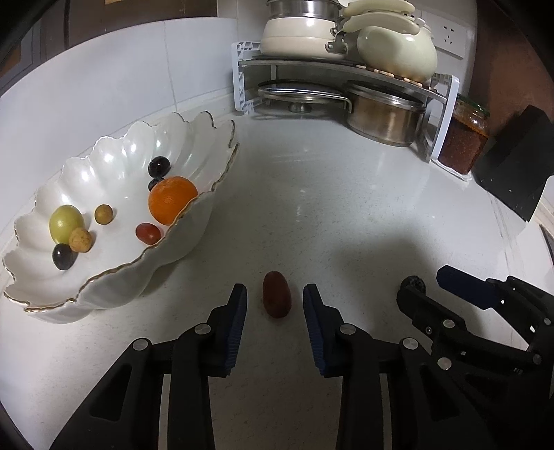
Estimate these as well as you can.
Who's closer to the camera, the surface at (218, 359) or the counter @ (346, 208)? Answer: the surface at (218, 359)
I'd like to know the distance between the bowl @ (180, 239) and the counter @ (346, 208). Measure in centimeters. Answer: 15.7 centimetres
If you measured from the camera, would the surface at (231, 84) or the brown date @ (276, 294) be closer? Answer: the brown date @ (276, 294)
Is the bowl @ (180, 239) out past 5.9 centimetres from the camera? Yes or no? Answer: yes
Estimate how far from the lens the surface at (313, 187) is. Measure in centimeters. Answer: 22.4 centimetres
